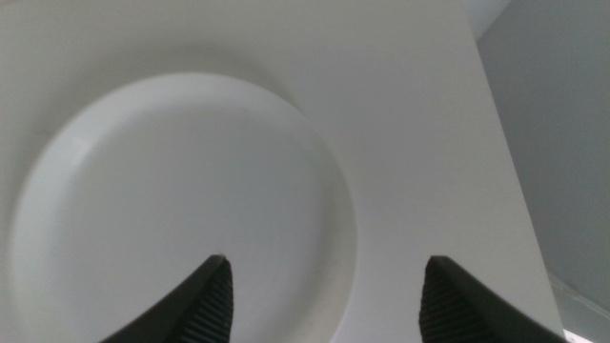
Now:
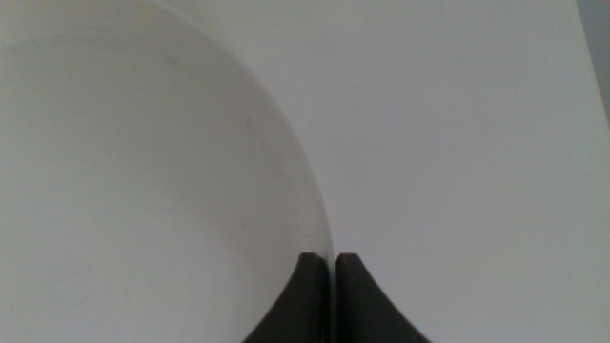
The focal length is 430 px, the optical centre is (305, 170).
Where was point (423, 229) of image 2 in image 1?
[396, 205]
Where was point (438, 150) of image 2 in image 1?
[405, 154]
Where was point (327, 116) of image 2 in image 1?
[332, 132]
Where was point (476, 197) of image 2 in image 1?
[429, 184]
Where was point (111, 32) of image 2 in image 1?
[195, 80]
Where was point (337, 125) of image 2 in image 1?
[339, 138]
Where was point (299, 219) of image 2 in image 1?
[315, 198]
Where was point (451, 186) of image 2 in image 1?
[413, 177]
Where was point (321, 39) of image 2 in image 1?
[328, 83]
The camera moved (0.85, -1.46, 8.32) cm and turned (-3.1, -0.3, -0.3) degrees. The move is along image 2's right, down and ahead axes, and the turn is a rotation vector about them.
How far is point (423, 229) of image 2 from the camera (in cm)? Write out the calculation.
Match in image 1: (396, 205)
Lens distortion: small
With the camera's turn undone = (396, 205) rotated by (3.1, 0.3, 0.3) degrees = (398, 182)
Shift in y = 182 − 229 = -47 px
Pixels from centre = 182 − 170 = 12 px
Depth = (focal length × move down − pixels from centre × move ahead) / shift = (430 × (-1.46) − 12 × 8.32) / (-47) = (-627.8 − 99.84) / (-47) = -727.64 / (-47) = 15.5 cm
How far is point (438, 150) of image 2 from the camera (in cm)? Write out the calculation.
Match in image 1: (405, 154)
Lens distortion: small
With the camera's turn undone = (405, 154) rotated by (3.1, 0.3, 0.3) degrees = (408, 131)
Shift in x = 408 − 438 = -30 px
Pixels from centre = 408 − 305 = 103 px
Depth = (focal length × move right − pixels from centre × move ahead) / shift = (430 × 0.85 − 103 × 8.32) / (-30) = (365.5 − 856.96) / (-30) = -491.46 / (-30) = 16.4 cm
